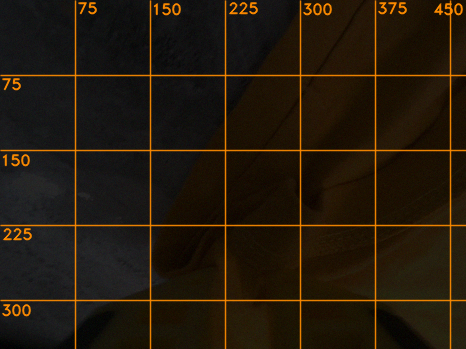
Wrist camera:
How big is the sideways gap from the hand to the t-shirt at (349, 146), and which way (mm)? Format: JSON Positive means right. {"right_mm": 33}
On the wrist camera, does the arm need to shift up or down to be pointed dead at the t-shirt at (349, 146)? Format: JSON {"result": "up"}
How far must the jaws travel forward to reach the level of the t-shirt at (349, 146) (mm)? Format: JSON {"result_mm": 12}
